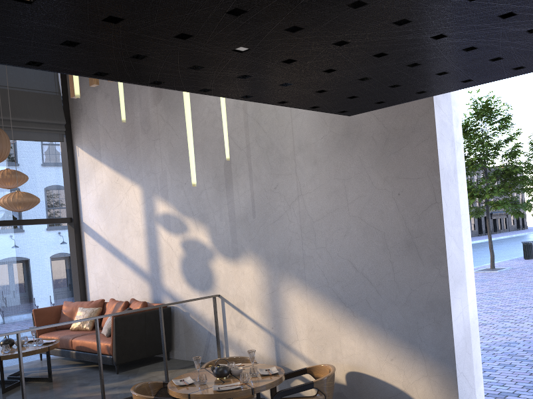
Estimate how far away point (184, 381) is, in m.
5.431
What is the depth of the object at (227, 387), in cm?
514.3
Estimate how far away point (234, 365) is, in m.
5.930
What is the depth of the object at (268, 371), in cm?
556.3
